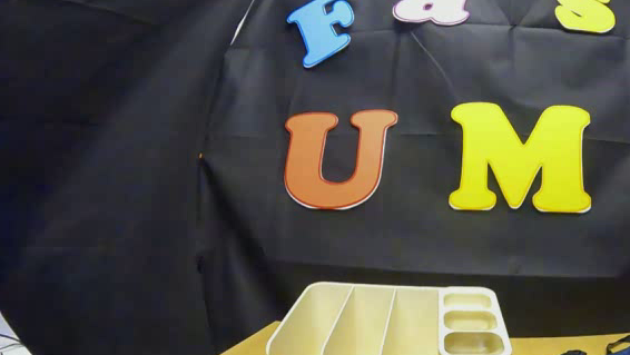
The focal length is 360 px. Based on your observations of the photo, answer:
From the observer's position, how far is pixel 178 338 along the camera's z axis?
0.823m

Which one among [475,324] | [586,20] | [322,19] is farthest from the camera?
[322,19]

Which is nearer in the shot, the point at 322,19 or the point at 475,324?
the point at 475,324

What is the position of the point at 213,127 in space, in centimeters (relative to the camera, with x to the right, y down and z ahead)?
(-30.2, -16.6, 98.2)

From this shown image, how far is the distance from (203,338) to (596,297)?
1.035 m

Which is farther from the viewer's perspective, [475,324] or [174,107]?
[174,107]

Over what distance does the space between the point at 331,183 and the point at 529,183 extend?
0.461 metres

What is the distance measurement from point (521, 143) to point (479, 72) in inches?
9.16

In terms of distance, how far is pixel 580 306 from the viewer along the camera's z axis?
1.823 feet

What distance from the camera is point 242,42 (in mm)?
1026

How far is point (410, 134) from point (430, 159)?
0.283ft

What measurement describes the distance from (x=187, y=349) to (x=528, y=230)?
3.119 ft

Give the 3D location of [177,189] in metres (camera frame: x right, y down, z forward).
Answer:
(-0.378, 0.020, 0.903)

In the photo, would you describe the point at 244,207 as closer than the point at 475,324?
No

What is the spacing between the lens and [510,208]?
673 mm

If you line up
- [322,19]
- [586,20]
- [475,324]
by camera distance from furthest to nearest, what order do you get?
1. [322,19]
2. [586,20]
3. [475,324]

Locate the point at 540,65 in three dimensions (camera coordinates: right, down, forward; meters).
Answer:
(0.517, -0.348, 0.704)

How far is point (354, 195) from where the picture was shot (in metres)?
0.822

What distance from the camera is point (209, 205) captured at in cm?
94.8

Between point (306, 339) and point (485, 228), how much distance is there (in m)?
0.463

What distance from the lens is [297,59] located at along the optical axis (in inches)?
37.65

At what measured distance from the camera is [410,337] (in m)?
0.534

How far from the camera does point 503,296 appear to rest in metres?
0.632
